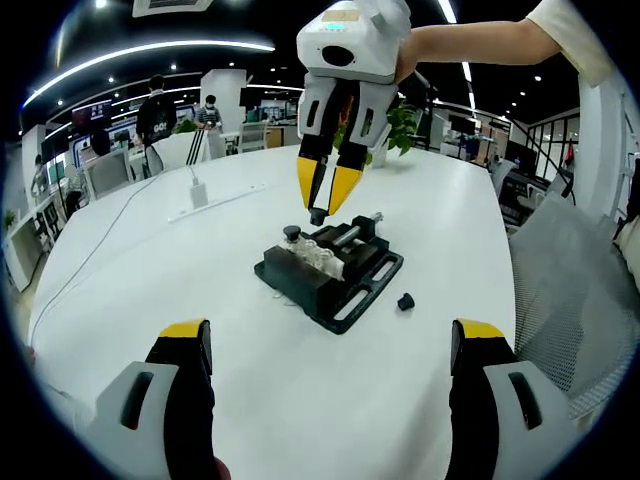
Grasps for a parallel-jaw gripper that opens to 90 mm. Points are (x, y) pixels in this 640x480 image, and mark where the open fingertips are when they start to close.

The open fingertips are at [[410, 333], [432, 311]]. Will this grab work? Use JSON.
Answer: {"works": false, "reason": "misses"}

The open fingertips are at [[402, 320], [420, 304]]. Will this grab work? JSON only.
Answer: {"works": false, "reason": "slips"}

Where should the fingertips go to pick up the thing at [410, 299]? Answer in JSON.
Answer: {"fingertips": [[390, 314], [416, 297]]}

